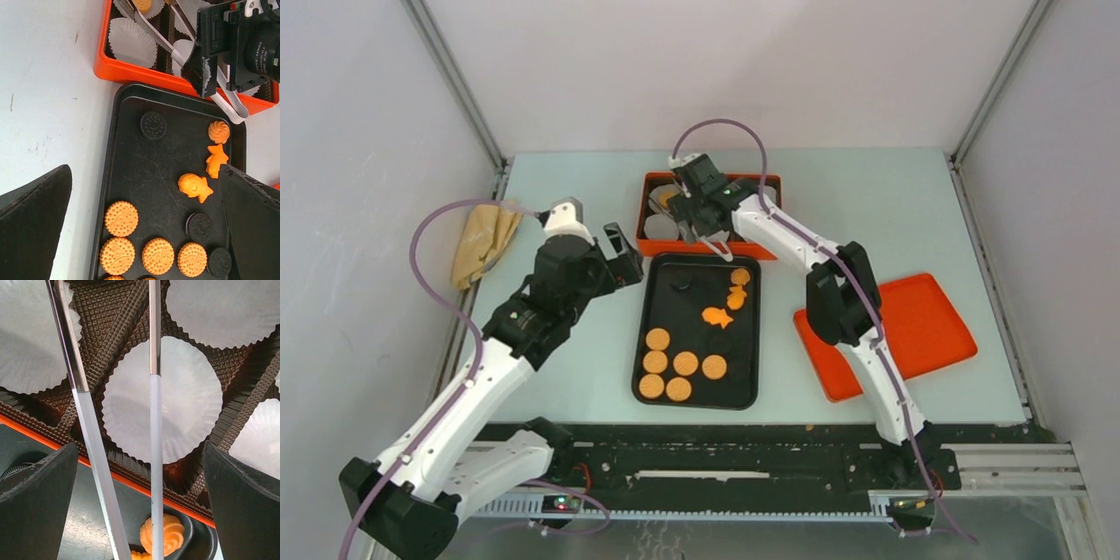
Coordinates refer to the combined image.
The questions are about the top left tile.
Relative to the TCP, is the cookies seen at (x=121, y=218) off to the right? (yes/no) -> No.
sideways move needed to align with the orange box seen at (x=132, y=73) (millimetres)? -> 18 to the left
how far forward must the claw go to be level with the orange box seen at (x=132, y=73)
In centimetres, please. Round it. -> 22
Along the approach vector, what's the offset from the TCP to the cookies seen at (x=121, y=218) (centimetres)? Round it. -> 6
